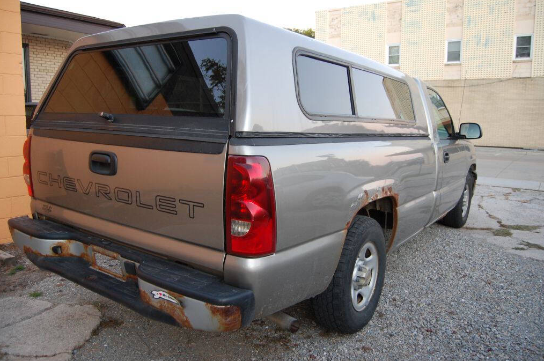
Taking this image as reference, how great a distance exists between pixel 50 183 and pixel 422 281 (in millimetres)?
3250

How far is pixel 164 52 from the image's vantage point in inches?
102

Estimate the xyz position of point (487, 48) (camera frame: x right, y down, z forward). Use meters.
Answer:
(11.47, -7.06, 23.25)

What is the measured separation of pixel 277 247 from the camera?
86.3 inches

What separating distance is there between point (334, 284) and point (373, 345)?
0.58 m

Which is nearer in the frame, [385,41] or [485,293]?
[485,293]

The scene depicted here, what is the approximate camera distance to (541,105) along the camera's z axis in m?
22.8

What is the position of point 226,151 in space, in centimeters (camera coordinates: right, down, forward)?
(-22, -14, 211)

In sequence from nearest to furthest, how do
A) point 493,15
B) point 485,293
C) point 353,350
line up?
point 353,350
point 485,293
point 493,15

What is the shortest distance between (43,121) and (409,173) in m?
2.82

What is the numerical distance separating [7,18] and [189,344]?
158 inches

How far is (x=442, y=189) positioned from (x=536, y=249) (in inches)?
63.6

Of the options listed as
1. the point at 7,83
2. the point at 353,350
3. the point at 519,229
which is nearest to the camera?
the point at 353,350

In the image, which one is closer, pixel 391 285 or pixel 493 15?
pixel 391 285

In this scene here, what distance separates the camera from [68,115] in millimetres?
2971

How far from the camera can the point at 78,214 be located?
2.82 metres

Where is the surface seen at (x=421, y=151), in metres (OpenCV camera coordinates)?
(1.33, -0.26, 3.88)

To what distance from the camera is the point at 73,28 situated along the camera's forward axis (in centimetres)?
970

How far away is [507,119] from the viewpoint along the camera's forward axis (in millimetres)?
23737

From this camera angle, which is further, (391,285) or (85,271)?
(391,285)

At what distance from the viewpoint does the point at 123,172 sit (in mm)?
2469

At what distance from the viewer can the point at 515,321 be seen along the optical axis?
3333 mm

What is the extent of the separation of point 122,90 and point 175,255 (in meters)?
1.12
